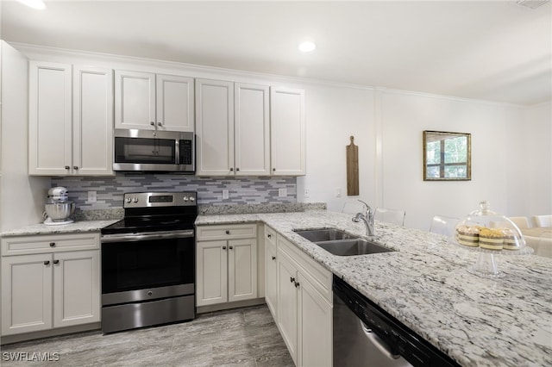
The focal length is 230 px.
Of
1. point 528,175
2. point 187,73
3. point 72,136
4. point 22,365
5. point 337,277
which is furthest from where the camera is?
point 528,175

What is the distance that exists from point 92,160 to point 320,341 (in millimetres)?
2439

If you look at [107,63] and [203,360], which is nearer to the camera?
[203,360]

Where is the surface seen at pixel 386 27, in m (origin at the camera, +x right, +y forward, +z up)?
(0.96, 2.03, 1.36)

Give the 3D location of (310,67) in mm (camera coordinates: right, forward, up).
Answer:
(411, 2740, 1363)

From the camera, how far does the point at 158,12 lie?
5.98 ft

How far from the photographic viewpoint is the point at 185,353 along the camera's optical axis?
5.81 feet

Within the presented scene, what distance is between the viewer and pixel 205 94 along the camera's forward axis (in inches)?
96.7

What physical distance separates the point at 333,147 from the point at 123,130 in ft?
7.99

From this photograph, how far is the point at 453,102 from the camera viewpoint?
3777 millimetres

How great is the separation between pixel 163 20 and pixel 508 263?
2.75 m

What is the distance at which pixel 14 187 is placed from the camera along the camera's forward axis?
76.7 inches

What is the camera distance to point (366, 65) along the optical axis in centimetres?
272

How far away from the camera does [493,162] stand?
399 centimetres

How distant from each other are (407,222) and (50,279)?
164 inches

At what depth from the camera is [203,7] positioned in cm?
177

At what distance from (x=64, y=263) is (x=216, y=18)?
238cm

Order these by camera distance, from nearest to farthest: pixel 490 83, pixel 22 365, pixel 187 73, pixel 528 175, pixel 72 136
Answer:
pixel 22 365
pixel 72 136
pixel 187 73
pixel 490 83
pixel 528 175

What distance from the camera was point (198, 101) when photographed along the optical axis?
7.98ft

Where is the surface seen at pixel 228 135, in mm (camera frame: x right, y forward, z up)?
(-510, 2529, 519)

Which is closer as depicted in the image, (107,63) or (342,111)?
(107,63)

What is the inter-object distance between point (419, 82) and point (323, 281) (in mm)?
3268

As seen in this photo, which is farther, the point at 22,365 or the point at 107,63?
the point at 107,63
